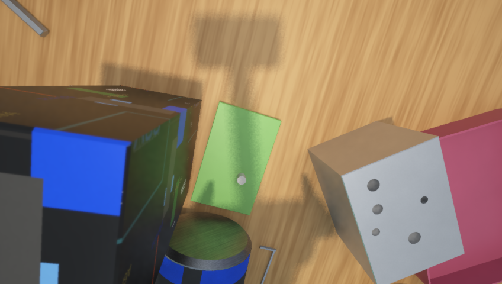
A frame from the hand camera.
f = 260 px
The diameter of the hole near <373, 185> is 9 mm.
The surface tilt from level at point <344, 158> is 90 deg.
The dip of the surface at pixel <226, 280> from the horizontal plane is 29 deg.
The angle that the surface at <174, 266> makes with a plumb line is 62 deg.
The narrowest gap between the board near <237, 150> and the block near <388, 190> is 33 mm.
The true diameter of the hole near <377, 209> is 7 mm.
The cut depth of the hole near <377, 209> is 8 mm.
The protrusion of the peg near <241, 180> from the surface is 9 mm.
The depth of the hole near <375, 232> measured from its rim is 5 mm.
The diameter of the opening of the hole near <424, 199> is 5 mm.
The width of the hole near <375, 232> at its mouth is 6 mm.
